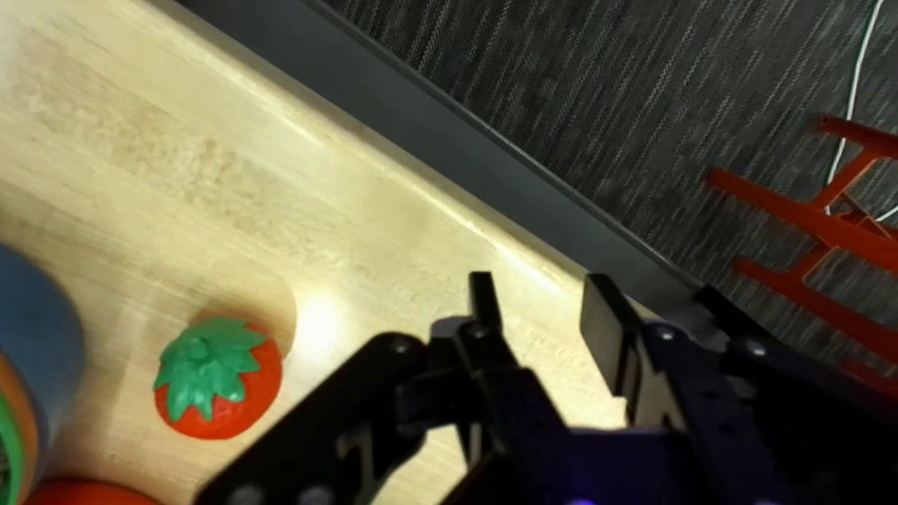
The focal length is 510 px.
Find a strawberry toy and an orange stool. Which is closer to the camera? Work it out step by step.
Strawberry toy: pixel (216, 386), depth ≈ 17.6 cm
Orange stool: pixel (849, 230), depth ≈ 92.0 cm
Depths: 17.6 < 92.0
Closer to the camera: strawberry toy
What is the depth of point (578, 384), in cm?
24.3
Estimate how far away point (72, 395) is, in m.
0.202
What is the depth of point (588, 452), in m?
0.088
